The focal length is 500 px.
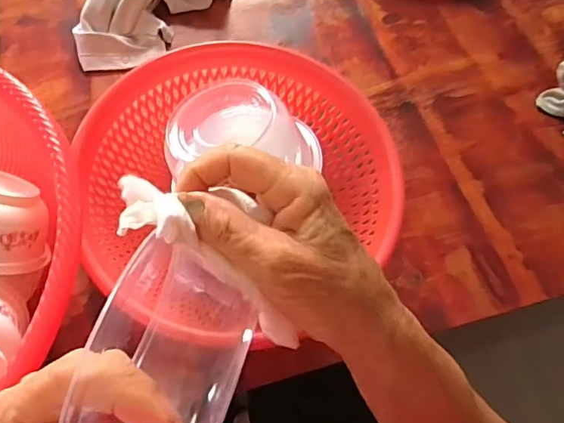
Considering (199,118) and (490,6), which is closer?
(199,118)

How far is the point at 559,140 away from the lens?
21.82 inches

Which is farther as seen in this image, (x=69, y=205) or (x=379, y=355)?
(x=69, y=205)

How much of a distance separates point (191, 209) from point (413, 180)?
1.054 ft

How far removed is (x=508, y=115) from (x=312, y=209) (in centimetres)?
41.6

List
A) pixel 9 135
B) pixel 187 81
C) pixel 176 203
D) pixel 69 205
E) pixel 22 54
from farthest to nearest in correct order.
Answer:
1. pixel 22 54
2. pixel 187 81
3. pixel 9 135
4. pixel 69 205
5. pixel 176 203

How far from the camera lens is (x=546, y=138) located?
1.828 feet

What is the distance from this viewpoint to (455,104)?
21.91 inches

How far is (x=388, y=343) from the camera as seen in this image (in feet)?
0.81

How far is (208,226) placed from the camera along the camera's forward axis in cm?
23.7

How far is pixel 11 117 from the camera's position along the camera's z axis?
376mm

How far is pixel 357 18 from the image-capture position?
0.58m

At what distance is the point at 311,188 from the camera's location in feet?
0.79

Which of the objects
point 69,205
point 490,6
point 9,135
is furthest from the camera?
point 490,6

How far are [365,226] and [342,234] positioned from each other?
0.628 feet

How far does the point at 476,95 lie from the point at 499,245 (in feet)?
0.55

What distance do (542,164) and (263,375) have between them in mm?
348

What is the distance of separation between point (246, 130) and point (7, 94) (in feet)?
0.63

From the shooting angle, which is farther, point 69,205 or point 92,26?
point 92,26

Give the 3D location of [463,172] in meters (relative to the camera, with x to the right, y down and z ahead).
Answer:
(0.177, -0.043, 0.523)

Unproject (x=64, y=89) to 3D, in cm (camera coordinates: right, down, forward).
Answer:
(-23.4, -13.1, 50.8)

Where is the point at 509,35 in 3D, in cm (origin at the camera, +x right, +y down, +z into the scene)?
(26.9, -21.4, 60.8)

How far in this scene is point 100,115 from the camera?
15.62 inches
